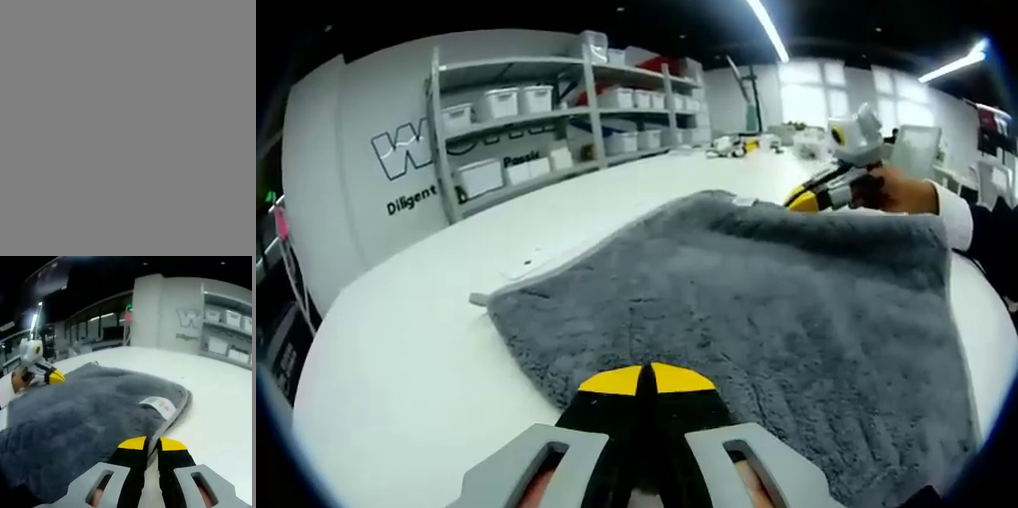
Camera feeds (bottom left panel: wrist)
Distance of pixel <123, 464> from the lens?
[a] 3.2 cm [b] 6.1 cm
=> b
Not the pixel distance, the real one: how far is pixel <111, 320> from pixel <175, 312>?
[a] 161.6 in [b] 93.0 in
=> b
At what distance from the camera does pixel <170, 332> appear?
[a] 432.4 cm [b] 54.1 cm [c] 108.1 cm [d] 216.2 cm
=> d
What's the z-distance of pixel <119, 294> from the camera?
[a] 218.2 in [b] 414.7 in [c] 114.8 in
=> c
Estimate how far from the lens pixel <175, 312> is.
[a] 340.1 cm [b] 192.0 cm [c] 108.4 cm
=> b
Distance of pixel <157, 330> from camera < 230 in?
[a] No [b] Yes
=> b
